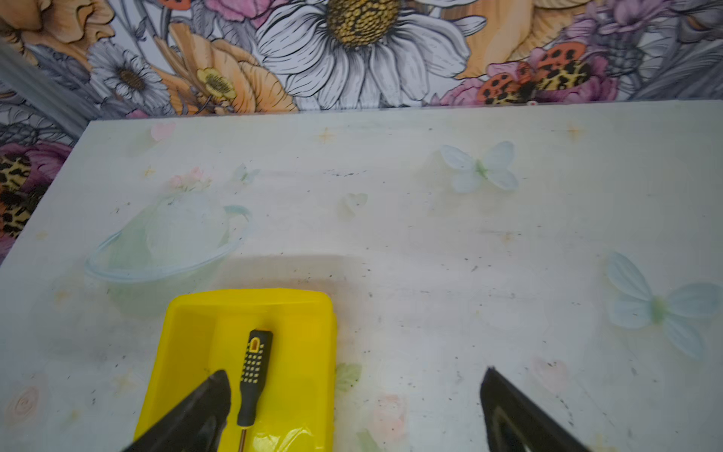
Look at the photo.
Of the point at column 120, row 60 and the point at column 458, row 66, the point at column 458, row 66 is lower.
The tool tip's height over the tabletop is 21.3 centimeters.
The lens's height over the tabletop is 31.9 centimeters.
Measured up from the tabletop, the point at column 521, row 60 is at 3.5 centimeters.
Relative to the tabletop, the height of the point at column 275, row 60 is 5.2 centimeters.
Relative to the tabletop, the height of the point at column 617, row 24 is 7.4 centimeters.
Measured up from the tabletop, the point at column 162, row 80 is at 2.8 centimeters.
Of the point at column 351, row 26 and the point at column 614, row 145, the point at column 614, row 145 is lower.
